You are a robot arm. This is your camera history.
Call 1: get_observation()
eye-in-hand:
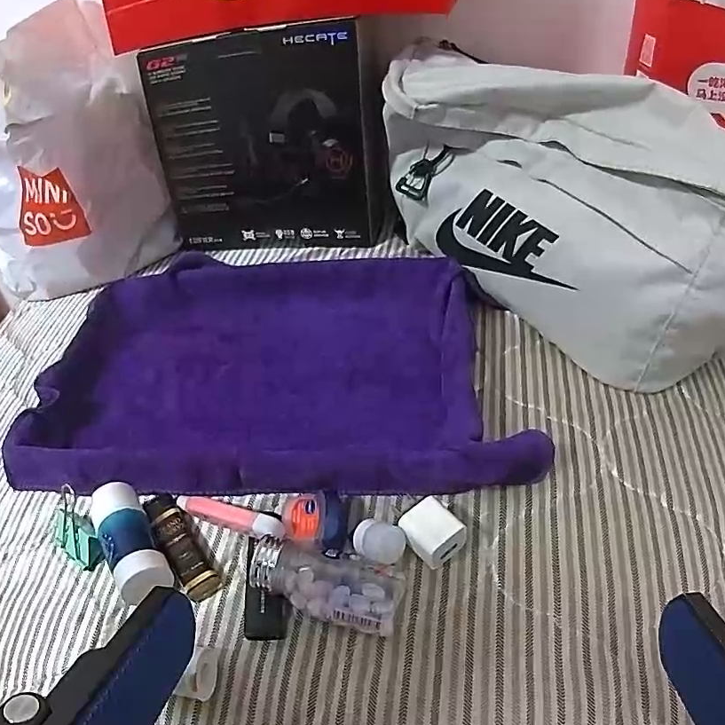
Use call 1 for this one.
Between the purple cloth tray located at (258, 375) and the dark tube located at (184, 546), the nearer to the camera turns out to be the dark tube.
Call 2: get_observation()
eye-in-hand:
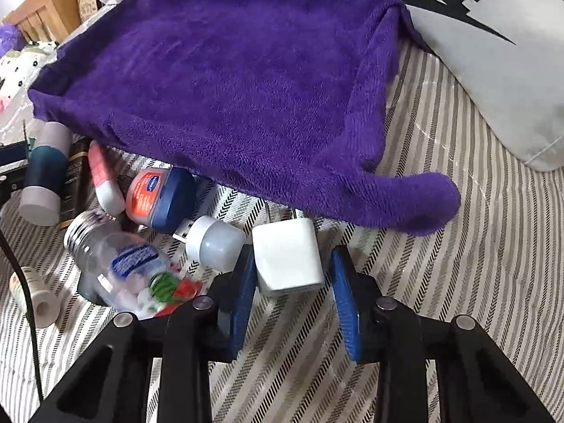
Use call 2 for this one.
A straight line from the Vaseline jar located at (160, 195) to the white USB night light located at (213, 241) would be 0.039 m long.
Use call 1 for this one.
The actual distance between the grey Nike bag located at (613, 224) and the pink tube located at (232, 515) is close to 0.301 m.
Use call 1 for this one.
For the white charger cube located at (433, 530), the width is 0.035 m.
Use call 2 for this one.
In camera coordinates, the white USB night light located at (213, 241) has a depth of 0.111 m.
